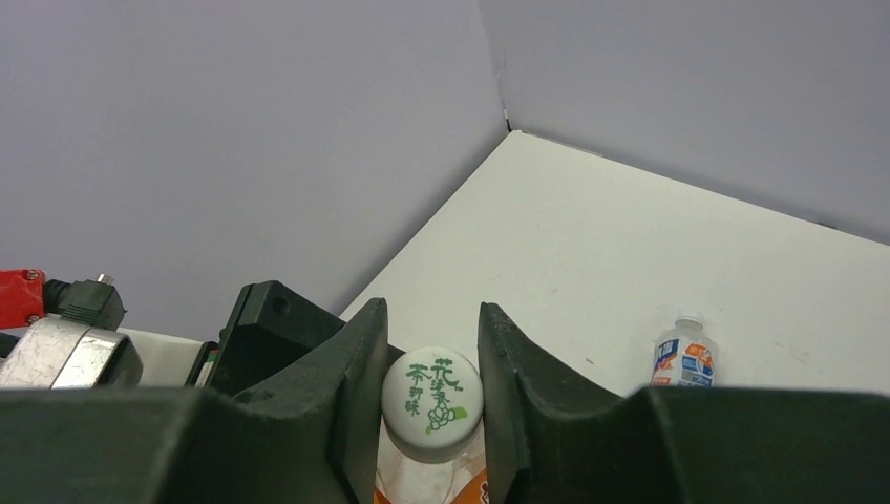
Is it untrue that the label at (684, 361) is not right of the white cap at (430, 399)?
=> Yes
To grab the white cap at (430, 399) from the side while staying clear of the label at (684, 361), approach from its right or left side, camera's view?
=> Left
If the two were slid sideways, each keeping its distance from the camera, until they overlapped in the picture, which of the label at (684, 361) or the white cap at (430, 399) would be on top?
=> The white cap
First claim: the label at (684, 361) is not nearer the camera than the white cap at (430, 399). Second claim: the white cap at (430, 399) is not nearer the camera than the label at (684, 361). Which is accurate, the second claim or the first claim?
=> The first claim
